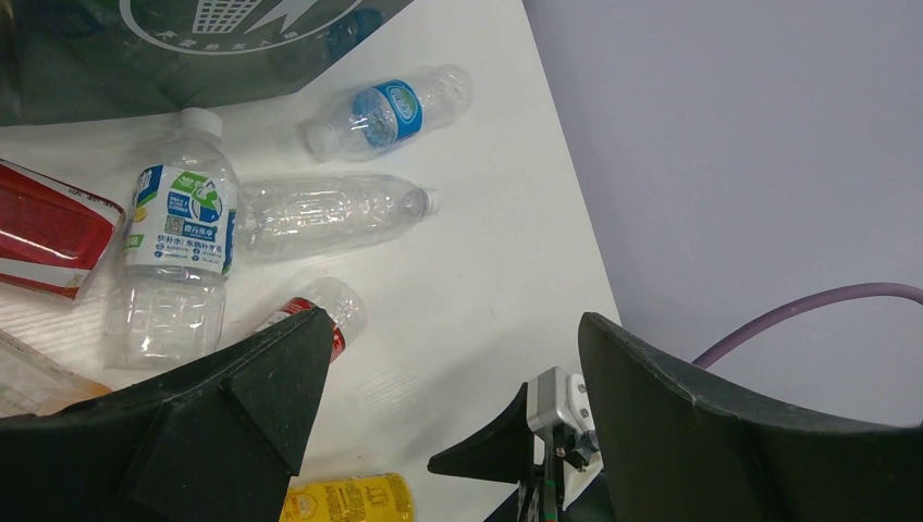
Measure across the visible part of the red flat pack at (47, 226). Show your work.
Physical size: about 6.4 cm
Endpoints: (24, 288), (64, 183)
Apparent size = sqrt((64 - 24)^2 + (288 - 183)^2) = 112 px
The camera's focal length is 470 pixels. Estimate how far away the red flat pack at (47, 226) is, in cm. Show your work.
Depth = focal length * physical size / apparent size = 470 * 6.4 / 112 = 26.9 cm
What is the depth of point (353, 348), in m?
0.459
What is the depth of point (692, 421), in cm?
7.1
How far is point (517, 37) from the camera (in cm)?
75.8
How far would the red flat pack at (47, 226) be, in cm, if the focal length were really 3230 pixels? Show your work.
Depth = focal length * physical size / apparent size = 3230 * 6.4 / 112 = 184.6 cm
